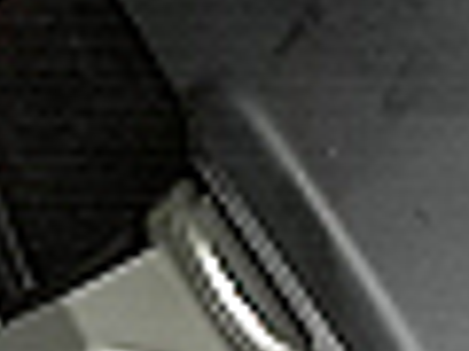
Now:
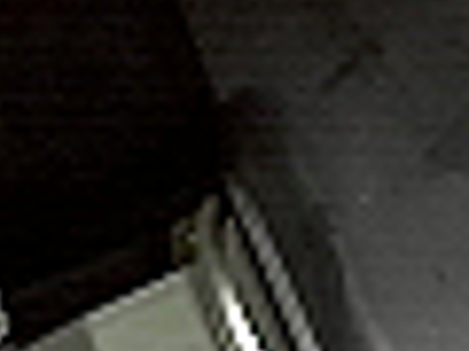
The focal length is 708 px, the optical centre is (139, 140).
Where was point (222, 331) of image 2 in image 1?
[208, 296]
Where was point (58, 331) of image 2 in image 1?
[40, 308]
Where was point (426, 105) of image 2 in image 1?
[373, 54]
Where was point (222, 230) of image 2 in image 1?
[198, 207]
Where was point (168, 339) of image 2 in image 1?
[154, 310]
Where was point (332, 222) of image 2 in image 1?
[304, 180]
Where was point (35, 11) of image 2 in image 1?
out of view
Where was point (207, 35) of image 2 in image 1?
[157, 33]
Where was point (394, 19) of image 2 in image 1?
out of view
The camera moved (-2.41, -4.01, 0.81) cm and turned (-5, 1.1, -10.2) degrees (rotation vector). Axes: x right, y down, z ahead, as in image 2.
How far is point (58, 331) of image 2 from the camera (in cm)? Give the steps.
Match in image 1: (40, 308)
Lens distortion: small
With the camera's turn undone = (40, 308) rotated by (5, -1.1, 10.2) degrees = (5, 224)
Parallax in y = 224 - 331 = -107 px
Pixels from centre = 224 - 140 = 84 px
Depth = (focal length * move down - pixels from centre * move ahead) / parallax = (708 * (-4.01) - 84 * 0.81) / (-107) = (-2839.08 - 68.04) / (-107) = -2907.12 / (-107) = 27.2 cm
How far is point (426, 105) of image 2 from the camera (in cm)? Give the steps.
Match in image 1: (373, 54)
Lens distortion: small
With the camera's turn undone = (373, 54) rotated by (5, -1.1, 10.2) degrees = (378, 34)
Parallax in y = 34 - 105 = -71 px
Pixels from centre = 34 - 140 = -106 px
Depth = (focal length * move down - pixels from centre * move ahead) / parallax = (708 * (-4.01) - (-106) * 0.81) / (-71) = (-2839.08 - (-85.86)) / (-71) = -2753.22 / (-71) = 38.8 cm
